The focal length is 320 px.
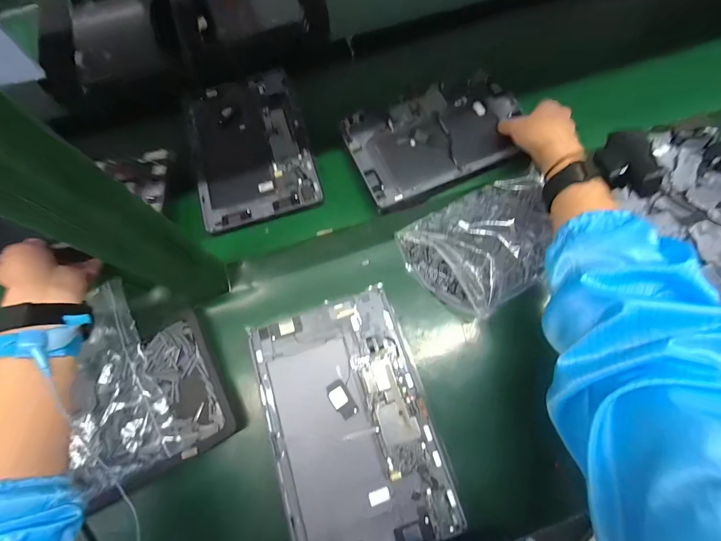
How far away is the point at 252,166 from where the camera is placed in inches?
18.43

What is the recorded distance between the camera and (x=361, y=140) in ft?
1.500

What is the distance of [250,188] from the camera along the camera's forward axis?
454 mm

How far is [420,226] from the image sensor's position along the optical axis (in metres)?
0.423

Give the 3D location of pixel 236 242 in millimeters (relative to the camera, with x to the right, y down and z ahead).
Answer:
(-168, -38, 433)

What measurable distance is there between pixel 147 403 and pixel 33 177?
0.895 ft

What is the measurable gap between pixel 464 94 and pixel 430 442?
475mm

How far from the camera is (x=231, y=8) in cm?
54.1

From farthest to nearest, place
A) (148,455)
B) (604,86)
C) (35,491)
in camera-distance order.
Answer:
(604,86), (148,455), (35,491)

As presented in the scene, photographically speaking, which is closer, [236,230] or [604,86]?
[236,230]

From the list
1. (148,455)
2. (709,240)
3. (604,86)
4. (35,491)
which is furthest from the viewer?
(604,86)

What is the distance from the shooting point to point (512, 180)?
0.426m

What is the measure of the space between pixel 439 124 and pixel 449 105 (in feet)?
0.127

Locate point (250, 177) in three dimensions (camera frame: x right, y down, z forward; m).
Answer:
(-0.159, -0.135, 0.462)

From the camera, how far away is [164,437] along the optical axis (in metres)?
0.348

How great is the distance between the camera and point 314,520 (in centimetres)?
31.8

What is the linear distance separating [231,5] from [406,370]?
65.1 cm

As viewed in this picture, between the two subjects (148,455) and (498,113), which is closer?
(148,455)

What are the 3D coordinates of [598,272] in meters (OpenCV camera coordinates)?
(0.195, 0.001, 0.262)

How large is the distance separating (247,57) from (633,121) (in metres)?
0.728

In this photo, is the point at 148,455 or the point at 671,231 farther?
the point at 671,231

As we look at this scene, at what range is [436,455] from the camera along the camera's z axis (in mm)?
331

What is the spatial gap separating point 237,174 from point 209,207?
0.209 feet
